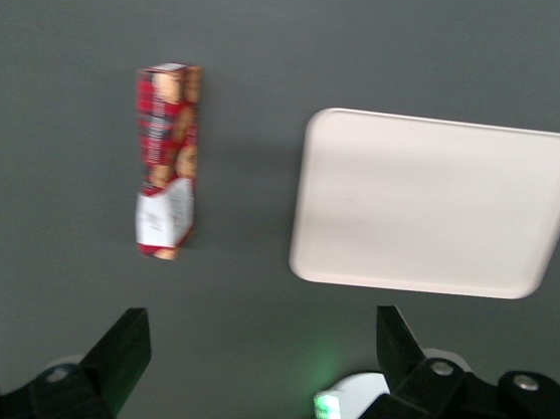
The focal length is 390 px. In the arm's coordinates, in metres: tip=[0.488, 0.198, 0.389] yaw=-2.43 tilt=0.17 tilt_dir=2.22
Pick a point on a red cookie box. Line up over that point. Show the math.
Red cookie box: pixel (167, 161)
Going straight down, the gripper lands at: (279, 137)
Gap right in the image: about -0.119 m
Gap up in the image: about -0.011 m
Image right, in the arm's axes = (cos(yaw), sin(yaw)) = (cos(-2.43), sin(-2.43)) = (-0.757, -0.653)
Image up, in the arm's axes = (-sin(yaw), cos(yaw)) = (0.653, -0.757)
Move = gap right * image right + gap up * image up = -0.119 * (-0.757, -0.653) + (-0.011) * (0.653, -0.757) = (0.083, 0.086) m
Goal = tip + move = (0.488, 0.198) + (0.083, 0.086) = (0.571, 0.284) m
Length of the move = sqrt(0.083^2 + 0.086^2) = 0.120 m
Lined up before the move (within 0.02 m)? 0.120 >= 0.02, so no
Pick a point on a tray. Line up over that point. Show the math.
Tray: pixel (437, 203)
Going straight down, the gripper lands at: (279, 137)
Gap right in the image: about 0.204 m
Gap up in the image: about -0.088 m
Image right, in the arm's axes = (cos(yaw), sin(yaw)) = (cos(-2.43), sin(-2.43)) = (-0.757, -0.653)
Image up, in the arm's axes = (-sin(yaw), cos(yaw)) = (0.653, -0.757)
Move = gap right * image right + gap up * image up = 0.204 * (-0.757, -0.653) + (-0.088) * (0.653, -0.757) = (-0.212, -0.067) m
Goal = tip + move = (0.488, 0.198) + (-0.212, -0.067) = (0.276, 0.131) m
Length of the move = sqrt((-0.212)^2 + (-0.067)^2) = 0.222 m
Lined up before the move (within 0.02 m)? 0.222 >= 0.02, so no
